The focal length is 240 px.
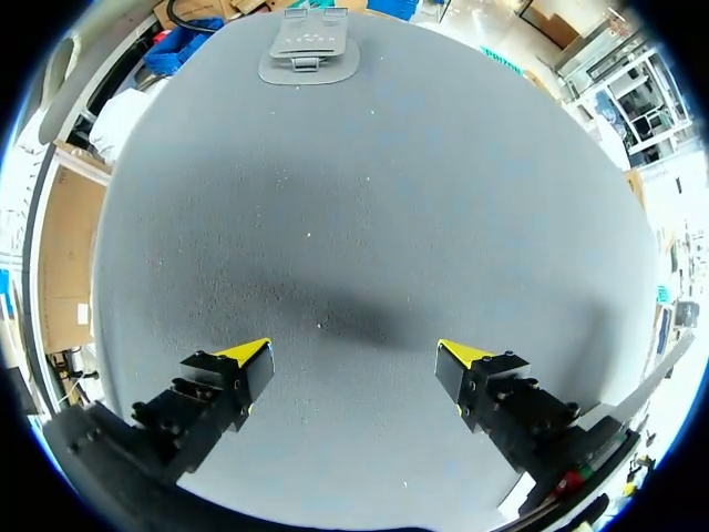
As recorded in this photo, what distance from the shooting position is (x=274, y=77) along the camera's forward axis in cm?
13.3

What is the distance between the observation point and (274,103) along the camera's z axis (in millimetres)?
131

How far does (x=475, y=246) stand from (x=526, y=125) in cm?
15.5

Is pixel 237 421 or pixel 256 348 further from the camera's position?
pixel 256 348

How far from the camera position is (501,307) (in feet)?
0.45

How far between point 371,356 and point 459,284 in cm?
6.8

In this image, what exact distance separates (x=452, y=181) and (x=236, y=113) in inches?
6.26

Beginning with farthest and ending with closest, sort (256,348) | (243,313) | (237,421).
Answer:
(243,313) > (256,348) > (237,421)

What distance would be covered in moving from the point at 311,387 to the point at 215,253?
3.81 inches

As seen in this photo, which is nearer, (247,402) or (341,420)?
(247,402)

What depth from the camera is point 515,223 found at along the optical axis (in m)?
0.14

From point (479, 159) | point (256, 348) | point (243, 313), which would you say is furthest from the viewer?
point (479, 159)

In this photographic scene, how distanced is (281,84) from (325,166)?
0.279ft

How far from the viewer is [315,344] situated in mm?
123

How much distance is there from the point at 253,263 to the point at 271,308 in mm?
27

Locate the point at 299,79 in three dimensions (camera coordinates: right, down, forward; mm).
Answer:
(-43, -137, 135)

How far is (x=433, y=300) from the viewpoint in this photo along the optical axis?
5.20 inches

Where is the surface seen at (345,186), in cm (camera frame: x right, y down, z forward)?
(-0.7, -4.3, 13.2)

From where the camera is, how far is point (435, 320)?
0.13 meters

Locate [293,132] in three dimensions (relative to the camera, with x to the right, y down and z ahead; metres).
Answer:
(-0.041, -0.082, 0.131)

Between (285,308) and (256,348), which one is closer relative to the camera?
(256,348)

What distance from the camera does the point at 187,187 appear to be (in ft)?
0.39

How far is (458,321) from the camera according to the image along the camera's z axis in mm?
133
